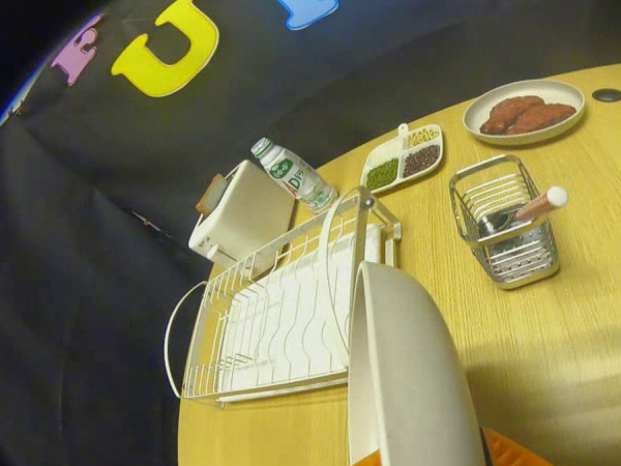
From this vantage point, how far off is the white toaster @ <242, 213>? approx. 0.599 m
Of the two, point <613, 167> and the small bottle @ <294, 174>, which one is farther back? the small bottle @ <294, 174>
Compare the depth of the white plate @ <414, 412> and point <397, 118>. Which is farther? point <397, 118>
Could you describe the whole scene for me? A light wooden table holds kitchen items, including a wire dish rack, a white toaster with bread in it, a bottle, and some food in dishes. A white dish is close to the camera in front of the rack. Behind the table hangs a dark backdrop with colorful letter shapes near the top, and the whole view is tilted.
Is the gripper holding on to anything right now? Yes, it seems to be holding a white dish, with bits of orange showing at the dish's lower edge.
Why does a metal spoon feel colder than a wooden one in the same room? Metal conducts heat away from your hand faster than wood does, so it feels colder even at the same temperature.
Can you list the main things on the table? Toaster, bottle, dish rack, divided tray, utensil basket, dish of reddish-brown food, white dish
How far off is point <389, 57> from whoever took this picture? approx. 0.609 m
